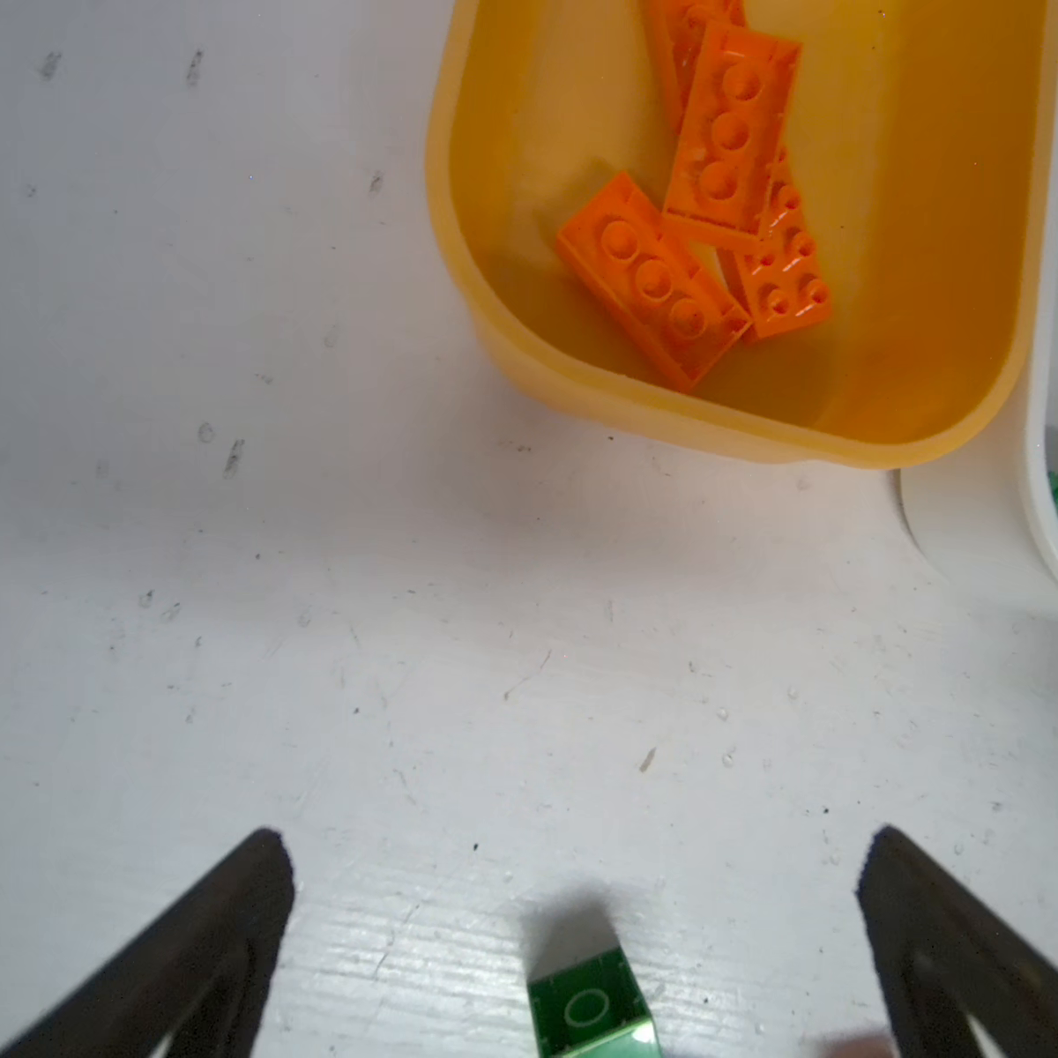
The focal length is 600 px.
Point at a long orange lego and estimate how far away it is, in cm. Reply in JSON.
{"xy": [637, 266], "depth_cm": 19.8}
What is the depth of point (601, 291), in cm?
19.2
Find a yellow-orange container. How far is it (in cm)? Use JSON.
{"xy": [924, 104], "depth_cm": 21.2}
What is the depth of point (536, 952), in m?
0.185
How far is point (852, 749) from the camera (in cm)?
21.2
